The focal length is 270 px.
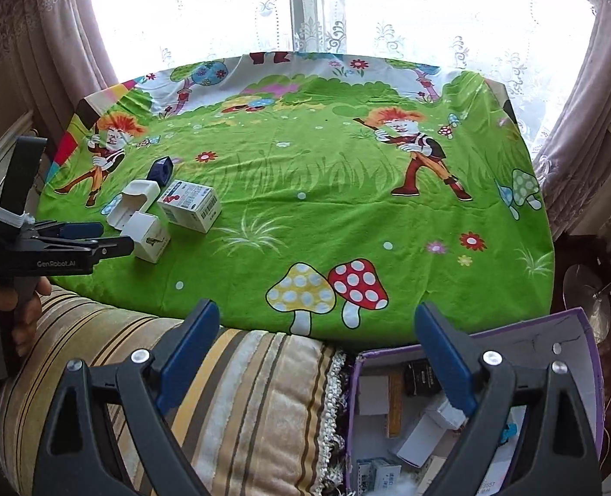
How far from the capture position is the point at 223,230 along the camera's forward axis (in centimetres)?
30.3

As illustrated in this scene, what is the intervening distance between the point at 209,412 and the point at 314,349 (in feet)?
0.35

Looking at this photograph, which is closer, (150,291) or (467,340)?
(467,340)

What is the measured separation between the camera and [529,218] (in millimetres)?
260

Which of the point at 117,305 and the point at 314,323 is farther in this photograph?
the point at 117,305

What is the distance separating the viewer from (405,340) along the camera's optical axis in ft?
0.74

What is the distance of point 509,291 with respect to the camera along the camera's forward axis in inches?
8.93

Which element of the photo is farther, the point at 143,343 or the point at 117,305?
the point at 117,305

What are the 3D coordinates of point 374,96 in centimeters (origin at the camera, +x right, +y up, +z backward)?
(14.5, 32.0, -48.6)

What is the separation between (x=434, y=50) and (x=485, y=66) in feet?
0.58

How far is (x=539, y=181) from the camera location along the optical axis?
0.66m

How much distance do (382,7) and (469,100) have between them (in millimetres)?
356

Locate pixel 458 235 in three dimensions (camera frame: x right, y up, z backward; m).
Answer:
(0.179, 0.012, -0.276)

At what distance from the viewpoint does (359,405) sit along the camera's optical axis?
9.47 inches

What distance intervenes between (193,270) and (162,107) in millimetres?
504

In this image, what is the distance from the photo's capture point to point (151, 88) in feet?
1.75

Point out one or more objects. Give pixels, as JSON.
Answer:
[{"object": "purple bin", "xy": [573, 326]}]

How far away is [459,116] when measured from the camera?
0.38 m
